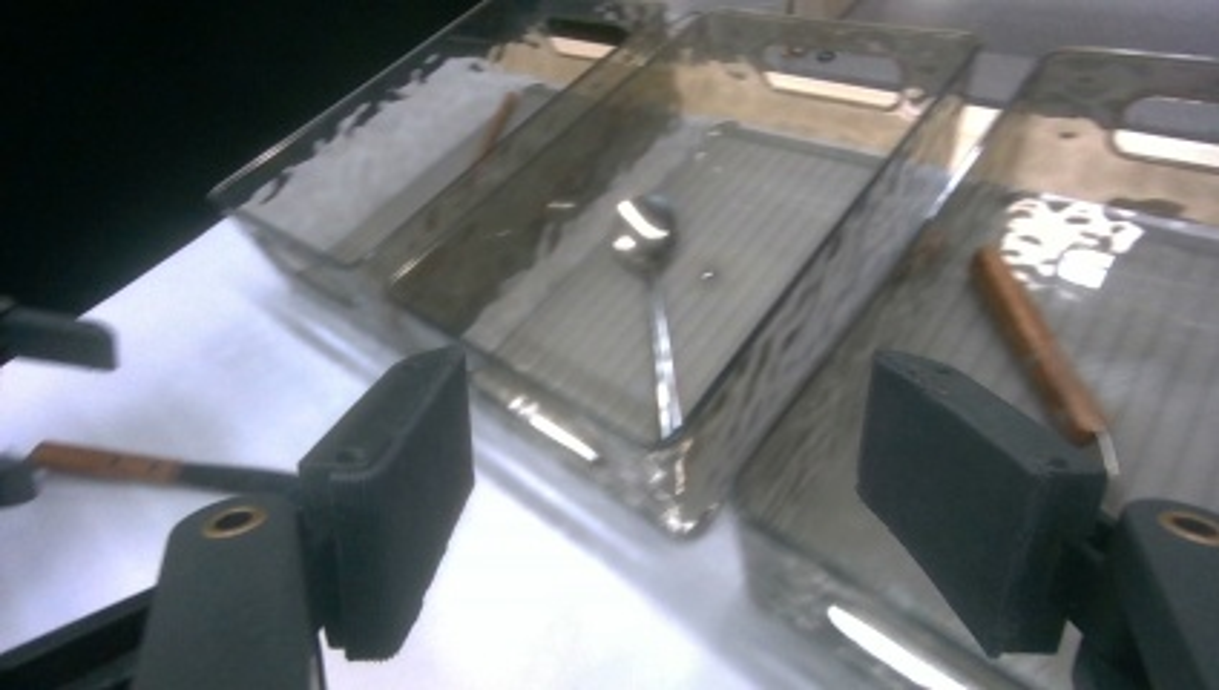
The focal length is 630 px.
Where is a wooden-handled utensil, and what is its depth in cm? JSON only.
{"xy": [1036, 343], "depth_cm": 24.8}
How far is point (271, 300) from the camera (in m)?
0.41
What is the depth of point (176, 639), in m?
0.05
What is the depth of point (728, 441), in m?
0.23
